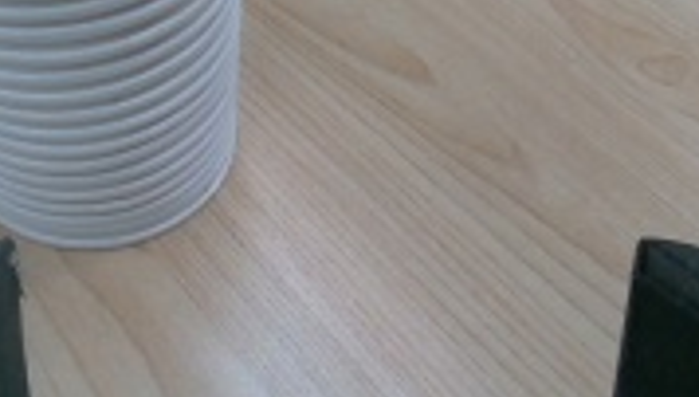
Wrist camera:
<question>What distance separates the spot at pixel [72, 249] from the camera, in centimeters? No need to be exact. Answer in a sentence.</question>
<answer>The camera sees the spot at pixel [72, 249] at a depth of 20cm.</answer>
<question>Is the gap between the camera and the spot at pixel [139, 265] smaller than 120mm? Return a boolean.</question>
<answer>False</answer>
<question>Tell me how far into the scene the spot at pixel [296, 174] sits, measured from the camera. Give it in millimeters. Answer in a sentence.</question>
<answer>The distance between the lens and the spot at pixel [296, 174] is 221mm.</answer>
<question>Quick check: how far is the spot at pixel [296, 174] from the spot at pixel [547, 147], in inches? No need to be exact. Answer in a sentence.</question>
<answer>In the real scene, the spot at pixel [296, 174] and the spot at pixel [547, 147] are separated by 3in, point to point.</answer>
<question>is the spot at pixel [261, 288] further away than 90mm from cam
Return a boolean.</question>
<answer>True</answer>
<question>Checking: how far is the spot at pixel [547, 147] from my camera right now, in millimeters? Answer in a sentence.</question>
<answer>The spot at pixel [547, 147] has a depth from the camera of 236mm.</answer>
